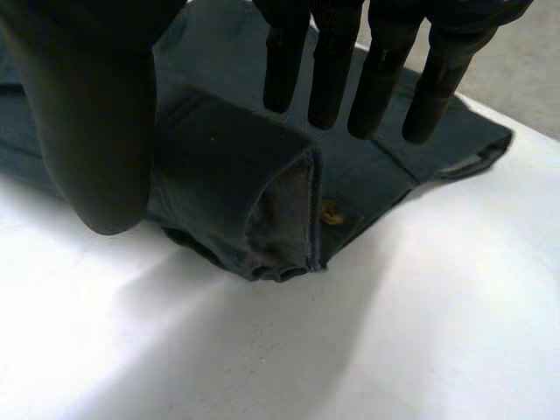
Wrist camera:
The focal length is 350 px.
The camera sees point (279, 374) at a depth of 156 mm.
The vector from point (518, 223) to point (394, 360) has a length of 183 mm.
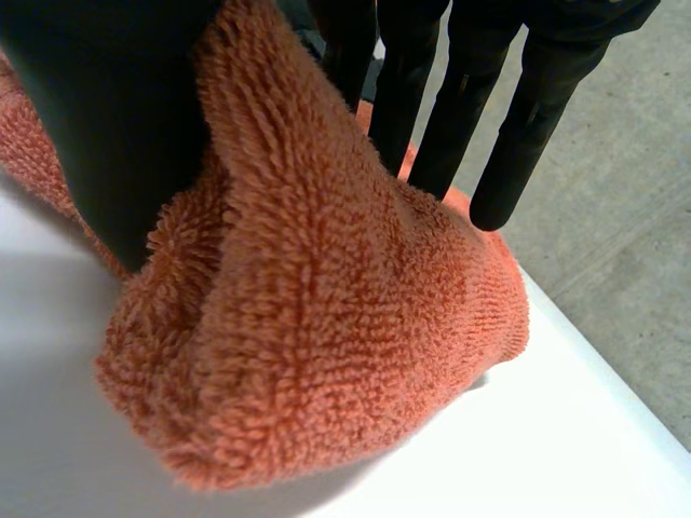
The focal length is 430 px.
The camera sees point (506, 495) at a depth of 171 mm.
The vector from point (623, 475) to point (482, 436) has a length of 162 mm.
